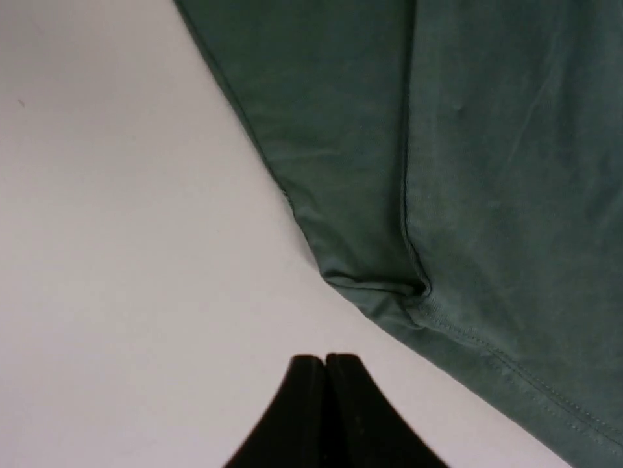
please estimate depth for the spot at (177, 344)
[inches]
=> 10.2 inches
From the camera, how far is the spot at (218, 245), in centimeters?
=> 25.8 centimeters
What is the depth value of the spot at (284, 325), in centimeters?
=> 25.1 centimeters
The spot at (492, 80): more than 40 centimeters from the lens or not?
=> no
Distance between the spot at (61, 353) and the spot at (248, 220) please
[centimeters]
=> 10.7 centimeters
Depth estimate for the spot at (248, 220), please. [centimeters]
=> 25.7 centimeters
